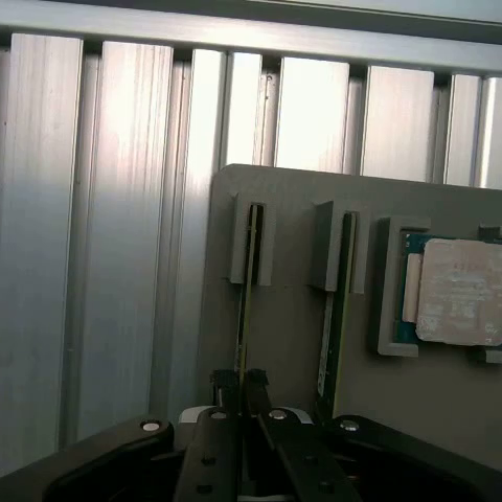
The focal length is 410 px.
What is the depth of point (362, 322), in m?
0.178
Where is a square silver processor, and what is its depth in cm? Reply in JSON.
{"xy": [464, 277], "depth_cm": 16.7}
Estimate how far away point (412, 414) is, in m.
0.180
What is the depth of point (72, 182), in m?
0.182
